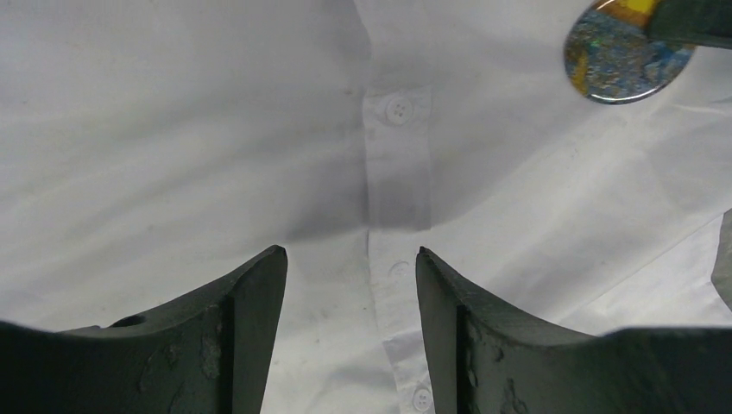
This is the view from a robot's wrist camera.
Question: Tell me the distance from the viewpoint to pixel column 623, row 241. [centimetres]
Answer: 20.5 centimetres

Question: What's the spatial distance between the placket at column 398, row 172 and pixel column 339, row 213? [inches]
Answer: 1.3 inches

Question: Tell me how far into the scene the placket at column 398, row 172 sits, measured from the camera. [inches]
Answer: 6.6 inches

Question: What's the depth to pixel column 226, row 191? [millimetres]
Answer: 152 millimetres

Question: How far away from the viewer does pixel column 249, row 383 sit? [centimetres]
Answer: 10.3 centimetres

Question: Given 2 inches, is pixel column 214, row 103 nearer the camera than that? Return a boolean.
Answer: false

